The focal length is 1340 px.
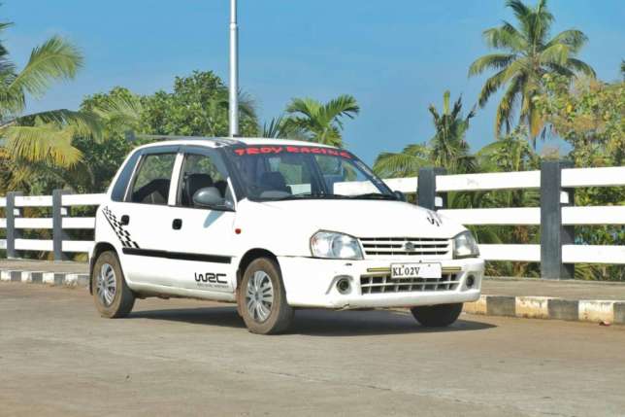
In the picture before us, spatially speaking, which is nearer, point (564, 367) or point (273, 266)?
point (564, 367)

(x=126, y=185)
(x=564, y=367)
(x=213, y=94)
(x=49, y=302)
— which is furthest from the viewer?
(x=213, y=94)

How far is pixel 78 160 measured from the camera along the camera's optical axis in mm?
31844

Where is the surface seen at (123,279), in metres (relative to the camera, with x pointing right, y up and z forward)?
(-1.77, -0.66, 12.52)

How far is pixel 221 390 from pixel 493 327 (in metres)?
4.64

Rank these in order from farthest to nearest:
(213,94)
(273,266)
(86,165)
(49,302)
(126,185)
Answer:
(213,94) > (86,165) > (49,302) > (126,185) > (273,266)

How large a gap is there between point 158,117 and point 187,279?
1350 inches

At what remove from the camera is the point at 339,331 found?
11.3 m

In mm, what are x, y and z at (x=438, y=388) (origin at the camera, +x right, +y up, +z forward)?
(710, -1014, 7539)

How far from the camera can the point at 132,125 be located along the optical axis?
45.9 meters

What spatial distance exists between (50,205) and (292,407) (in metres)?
18.8

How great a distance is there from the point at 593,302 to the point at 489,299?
1434mm

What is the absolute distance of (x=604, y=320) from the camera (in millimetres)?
11828

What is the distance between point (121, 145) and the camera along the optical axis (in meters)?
41.6

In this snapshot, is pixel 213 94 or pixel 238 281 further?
pixel 213 94

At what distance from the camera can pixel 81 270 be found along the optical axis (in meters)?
20.6

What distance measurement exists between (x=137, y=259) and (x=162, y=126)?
108 feet

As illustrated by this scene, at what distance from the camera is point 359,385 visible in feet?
25.1

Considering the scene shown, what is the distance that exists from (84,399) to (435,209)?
34.8 ft

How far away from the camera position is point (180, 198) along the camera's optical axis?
471 inches

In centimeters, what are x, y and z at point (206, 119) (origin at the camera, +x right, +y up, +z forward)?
(-344, 289, 4328)

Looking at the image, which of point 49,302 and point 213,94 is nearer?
point 49,302

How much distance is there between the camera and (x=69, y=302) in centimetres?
1548
